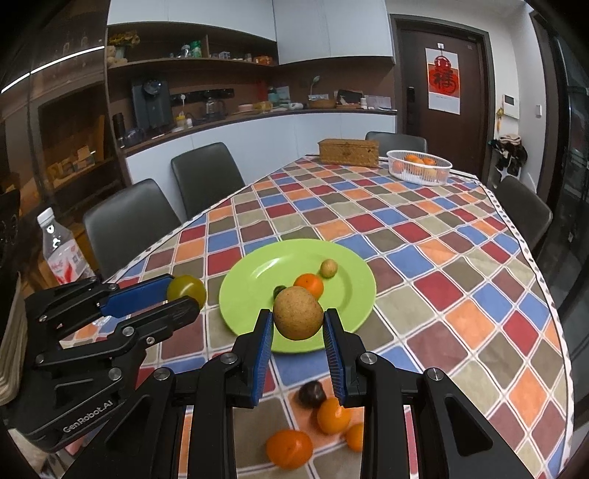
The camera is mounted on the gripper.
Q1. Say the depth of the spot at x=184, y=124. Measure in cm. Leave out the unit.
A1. 120.5

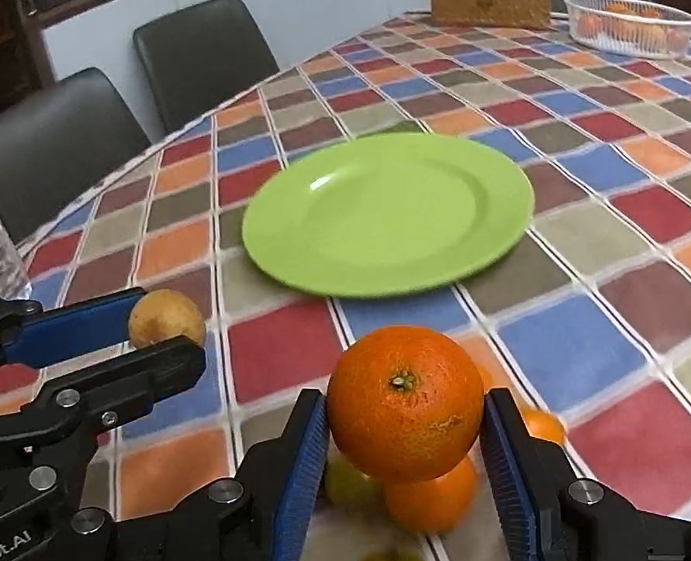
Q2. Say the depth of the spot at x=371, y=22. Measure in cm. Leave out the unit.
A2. 180.6

